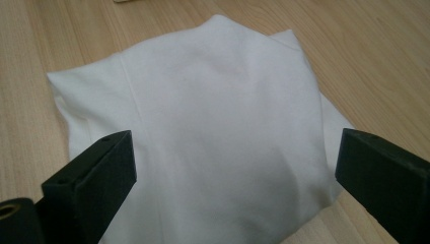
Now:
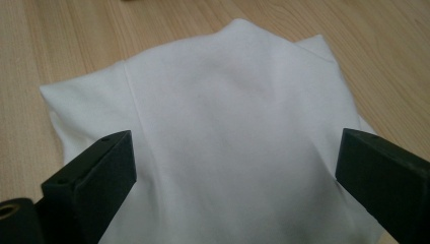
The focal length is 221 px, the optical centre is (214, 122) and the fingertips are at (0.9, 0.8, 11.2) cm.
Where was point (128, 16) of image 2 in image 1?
[121, 17]
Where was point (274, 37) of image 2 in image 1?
[249, 30]
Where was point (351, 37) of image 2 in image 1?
[321, 32]
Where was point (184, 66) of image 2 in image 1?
[171, 55]
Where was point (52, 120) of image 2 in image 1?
[57, 105]
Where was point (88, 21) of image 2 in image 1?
[85, 21]
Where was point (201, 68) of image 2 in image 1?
[186, 56]
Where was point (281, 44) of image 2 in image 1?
[255, 35]
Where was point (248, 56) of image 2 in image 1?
[226, 45]
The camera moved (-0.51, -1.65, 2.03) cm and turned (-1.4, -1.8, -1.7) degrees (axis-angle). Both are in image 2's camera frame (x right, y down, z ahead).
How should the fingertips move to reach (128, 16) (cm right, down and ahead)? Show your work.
Match in image 1: (121, 17)
Lens distortion: small
Corrected for the turn = (121, 17) rotated by (1.4, 1.8, 1.7) degrees = (131, 9)
Disparity in y = 9 − 16 = -7 px, too small to triangulate
Depth by eye ≈ 17.0 cm
Right of the camera = (x − centre x) × depth / focal length = (128 − 214) × 17.0 / 221 = -6.6 cm
Down from the camera = (y − centre y) × depth / focal length = (16 − 122) × 17.0 / 221 = -8.2 cm
Offset = (right, down, depth) − fingertips = (-6.6, -8.2, 17.0) − (0.9, 0.8, 11.2) = (-7.5, -9.0, 5.8) cm
Is that point where the fingertips would close? no
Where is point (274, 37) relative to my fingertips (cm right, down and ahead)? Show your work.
Match in image 1: (249, 30)
Lens distortion: small
Corrected for the turn = (249, 30) rotated by (1.4, 1.8, 1.7) degrees = (259, 24)
Disparity in x = 259 − 274 = -15 px
Pixels from centre = 259 − 214 = 45 px
Depth = (focal length × move right − pixels from centre × move ahead) / disparity = (221 × (-0.51) − 45 × 2.03) / (-15) = (-112.71 − 91.35) / (-15) = -204.06 / (-15) = 13.6 cm
Right of the camera = (x − centre x) × depth / focal length = (274 − 214) × 13.6 / 221 = 3.7 cm
Down from the camera = (y − centre y) × depth / focal length = (37 − 122) × 13.6 / 221 = -5.2 cm
Offset = (right, down, depth) − fingertips = (3.7, -5.2, 13.6) − (0.9, 0.8, 11.2) = (2.8, -6.0, 2.4) cm
Is that point where the fingertips would close? no
